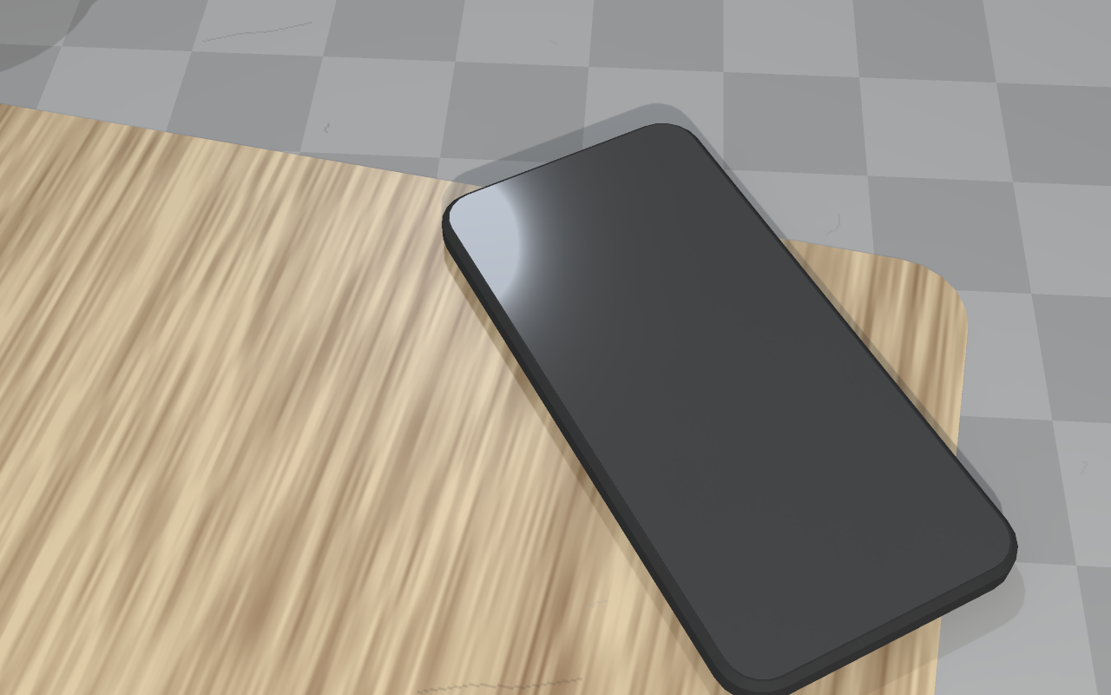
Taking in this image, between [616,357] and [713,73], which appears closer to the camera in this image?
[616,357]

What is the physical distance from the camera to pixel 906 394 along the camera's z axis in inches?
13.33

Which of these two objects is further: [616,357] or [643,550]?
[616,357]

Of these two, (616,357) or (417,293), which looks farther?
(417,293)

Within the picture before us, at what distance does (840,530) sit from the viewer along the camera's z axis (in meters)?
0.308

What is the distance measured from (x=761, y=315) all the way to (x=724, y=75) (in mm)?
92

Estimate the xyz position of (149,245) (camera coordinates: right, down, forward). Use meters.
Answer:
(-0.102, -0.026, 0.368)

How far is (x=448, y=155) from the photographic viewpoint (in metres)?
0.387

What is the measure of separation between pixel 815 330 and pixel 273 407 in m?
0.127

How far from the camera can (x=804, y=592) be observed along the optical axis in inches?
11.77

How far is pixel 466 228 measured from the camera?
1.181ft

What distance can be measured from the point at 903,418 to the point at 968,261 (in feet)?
0.194

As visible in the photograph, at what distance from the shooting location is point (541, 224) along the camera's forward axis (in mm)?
360

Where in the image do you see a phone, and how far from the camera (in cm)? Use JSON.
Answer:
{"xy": [726, 411], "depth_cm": 32.6}

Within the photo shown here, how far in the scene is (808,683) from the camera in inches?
11.55

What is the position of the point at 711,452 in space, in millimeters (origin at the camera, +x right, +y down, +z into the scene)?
(34, 23, 320)

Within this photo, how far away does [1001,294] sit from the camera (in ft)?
1.170

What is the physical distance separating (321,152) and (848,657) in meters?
0.191
